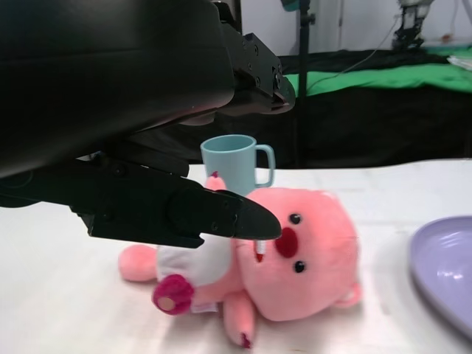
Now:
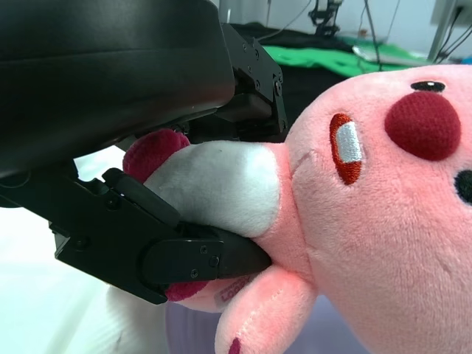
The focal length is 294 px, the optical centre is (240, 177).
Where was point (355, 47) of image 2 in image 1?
[451, 57]
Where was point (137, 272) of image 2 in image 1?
on the gripper
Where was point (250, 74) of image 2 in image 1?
on the gripper
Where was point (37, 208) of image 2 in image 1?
on the gripper
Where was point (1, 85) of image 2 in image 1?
on the gripper
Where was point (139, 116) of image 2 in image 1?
on the gripper
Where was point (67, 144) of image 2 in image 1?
on the gripper
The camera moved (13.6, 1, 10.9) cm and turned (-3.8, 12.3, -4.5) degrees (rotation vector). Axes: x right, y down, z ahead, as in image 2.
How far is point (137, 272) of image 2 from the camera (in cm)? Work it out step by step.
Same point in image 1: it moves with the camera, so can't triangulate
Depth ≈ 8.2 cm
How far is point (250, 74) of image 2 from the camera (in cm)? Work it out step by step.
Same point in image 1: it moves with the camera, so can't triangulate
Depth ≈ 11.6 cm
